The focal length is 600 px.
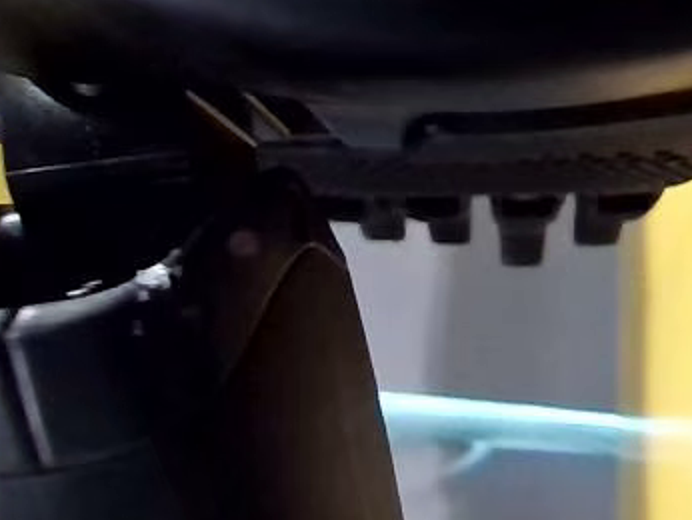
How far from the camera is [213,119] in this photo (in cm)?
6.7

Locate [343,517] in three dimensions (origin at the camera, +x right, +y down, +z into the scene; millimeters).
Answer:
(0, 30, 69)

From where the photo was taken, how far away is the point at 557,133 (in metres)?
0.07

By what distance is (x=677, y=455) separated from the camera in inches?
5.95

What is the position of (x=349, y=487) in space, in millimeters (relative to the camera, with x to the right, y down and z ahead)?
(0, 27, 71)

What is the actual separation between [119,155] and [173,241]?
0.037 feet

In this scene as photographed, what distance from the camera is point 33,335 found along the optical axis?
0.05 metres

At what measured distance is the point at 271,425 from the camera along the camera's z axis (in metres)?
0.06

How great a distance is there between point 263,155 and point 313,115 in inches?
0.49

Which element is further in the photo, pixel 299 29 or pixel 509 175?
pixel 509 175

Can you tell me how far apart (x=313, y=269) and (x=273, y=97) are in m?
0.02

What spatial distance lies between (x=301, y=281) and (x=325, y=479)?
0.073 ft

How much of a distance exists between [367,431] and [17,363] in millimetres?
40

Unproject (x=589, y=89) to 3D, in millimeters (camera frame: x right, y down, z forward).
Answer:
(23, -16, 55)

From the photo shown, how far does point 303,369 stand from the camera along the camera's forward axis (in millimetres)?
66

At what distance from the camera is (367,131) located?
6.8 centimetres

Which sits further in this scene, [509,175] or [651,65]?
[509,175]

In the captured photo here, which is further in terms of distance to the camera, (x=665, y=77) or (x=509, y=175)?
(x=509, y=175)

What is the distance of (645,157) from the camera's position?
0.225 ft

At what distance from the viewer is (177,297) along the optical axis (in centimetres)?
5.7
